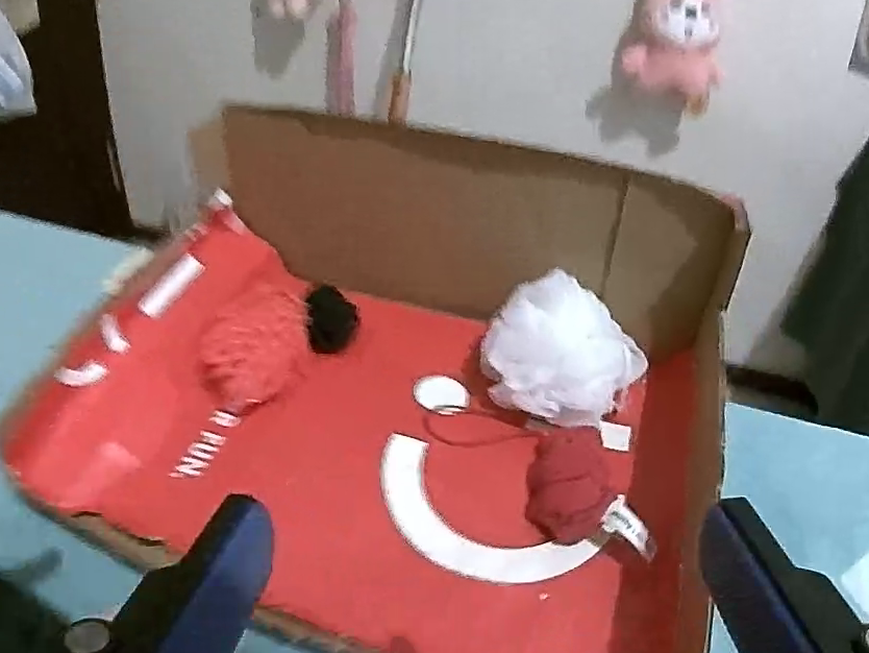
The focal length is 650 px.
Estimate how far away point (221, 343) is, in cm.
35.6
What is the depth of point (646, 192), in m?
0.363
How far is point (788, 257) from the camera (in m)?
1.247
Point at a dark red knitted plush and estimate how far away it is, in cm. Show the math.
Pixel: (571, 494)
Edge pixels: (529, 485), (610, 485)
Span in pixels = 610 - 529 = 81 px
Actual span ≈ 4.3 cm
Distance = focal length * actual span / span in pixels = 650 * 4.3 / 81 = 34.5 cm
